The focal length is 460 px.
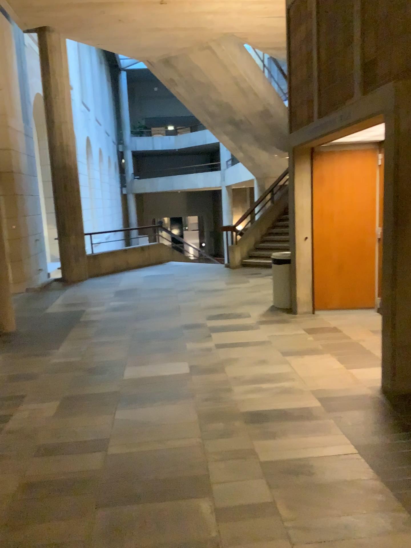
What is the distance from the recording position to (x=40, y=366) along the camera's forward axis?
4367mm

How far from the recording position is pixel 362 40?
4.23 m

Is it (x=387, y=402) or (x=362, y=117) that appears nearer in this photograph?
(x=387, y=402)

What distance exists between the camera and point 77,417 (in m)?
3.29

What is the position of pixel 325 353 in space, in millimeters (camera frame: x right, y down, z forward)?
(1162, 820, 4398)

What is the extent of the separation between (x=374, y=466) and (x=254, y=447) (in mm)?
688

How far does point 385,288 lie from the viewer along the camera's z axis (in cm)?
341

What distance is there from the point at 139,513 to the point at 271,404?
1.40 metres

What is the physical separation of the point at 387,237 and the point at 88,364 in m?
2.90

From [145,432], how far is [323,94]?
12.8ft

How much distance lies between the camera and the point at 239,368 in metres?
4.11

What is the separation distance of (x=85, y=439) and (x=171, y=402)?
723mm

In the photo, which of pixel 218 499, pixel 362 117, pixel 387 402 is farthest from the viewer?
pixel 362 117

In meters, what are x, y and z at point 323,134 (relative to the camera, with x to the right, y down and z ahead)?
(1.17, -1.31, 4.50)

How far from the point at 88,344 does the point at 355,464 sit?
10.5 ft

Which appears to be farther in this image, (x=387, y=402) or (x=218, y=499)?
(x=387, y=402)

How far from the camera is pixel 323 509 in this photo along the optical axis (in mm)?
2223

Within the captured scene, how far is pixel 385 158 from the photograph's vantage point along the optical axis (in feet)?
10.7

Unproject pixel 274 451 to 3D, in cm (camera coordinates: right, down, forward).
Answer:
(42, 110, 274)

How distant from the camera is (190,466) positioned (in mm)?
2629

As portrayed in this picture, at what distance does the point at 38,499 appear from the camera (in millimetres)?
2398

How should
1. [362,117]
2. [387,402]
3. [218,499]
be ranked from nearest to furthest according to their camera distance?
[218,499] → [387,402] → [362,117]
